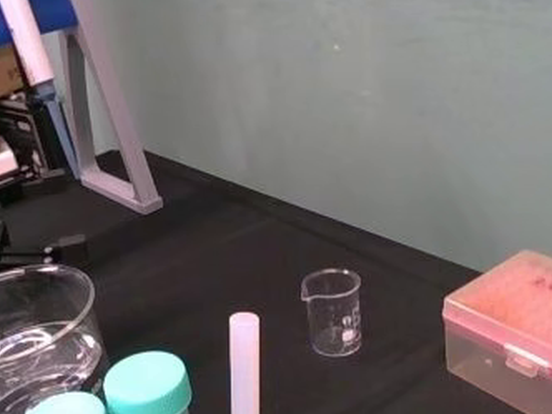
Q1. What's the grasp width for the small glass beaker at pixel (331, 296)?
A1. 3.4 centimetres.

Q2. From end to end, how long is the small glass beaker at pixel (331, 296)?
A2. 5.9 centimetres.

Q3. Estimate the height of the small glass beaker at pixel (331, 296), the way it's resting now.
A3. 4.8 centimetres.

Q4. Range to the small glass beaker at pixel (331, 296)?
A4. 42.7 centimetres.

